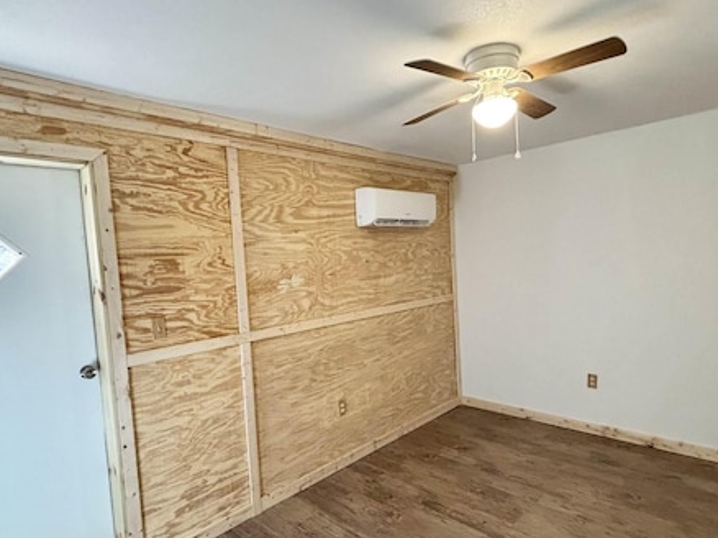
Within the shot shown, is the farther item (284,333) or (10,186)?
(284,333)

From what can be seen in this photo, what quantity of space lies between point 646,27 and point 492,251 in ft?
8.10

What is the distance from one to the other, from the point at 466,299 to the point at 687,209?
1904 mm

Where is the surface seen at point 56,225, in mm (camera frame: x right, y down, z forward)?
(-1418, -198, 1991)

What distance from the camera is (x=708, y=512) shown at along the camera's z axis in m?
2.26

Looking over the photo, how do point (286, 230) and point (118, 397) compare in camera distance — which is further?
point (286, 230)

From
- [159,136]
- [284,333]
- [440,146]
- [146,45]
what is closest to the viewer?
[146,45]

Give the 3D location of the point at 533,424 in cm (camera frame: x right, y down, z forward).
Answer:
(155, 139, 363)

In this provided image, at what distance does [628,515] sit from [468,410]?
181 cm

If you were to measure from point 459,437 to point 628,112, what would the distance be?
2681 mm

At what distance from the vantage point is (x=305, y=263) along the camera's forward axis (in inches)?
114

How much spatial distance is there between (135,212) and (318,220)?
1205 millimetres

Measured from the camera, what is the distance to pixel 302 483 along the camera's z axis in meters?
2.78

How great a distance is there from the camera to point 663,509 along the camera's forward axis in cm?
232

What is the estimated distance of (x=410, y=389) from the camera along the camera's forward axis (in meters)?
3.67

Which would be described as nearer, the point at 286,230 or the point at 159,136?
the point at 159,136

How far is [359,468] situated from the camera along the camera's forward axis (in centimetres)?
303

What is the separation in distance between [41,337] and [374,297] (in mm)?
2161

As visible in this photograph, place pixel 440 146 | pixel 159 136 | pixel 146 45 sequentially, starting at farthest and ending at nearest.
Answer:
1. pixel 440 146
2. pixel 159 136
3. pixel 146 45

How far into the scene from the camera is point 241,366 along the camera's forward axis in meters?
2.50

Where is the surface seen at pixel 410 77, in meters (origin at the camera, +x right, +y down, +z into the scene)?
(0.24, -0.88, 1.98)

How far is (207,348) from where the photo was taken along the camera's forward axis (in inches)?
92.0

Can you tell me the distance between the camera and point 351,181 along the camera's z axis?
3.24 metres
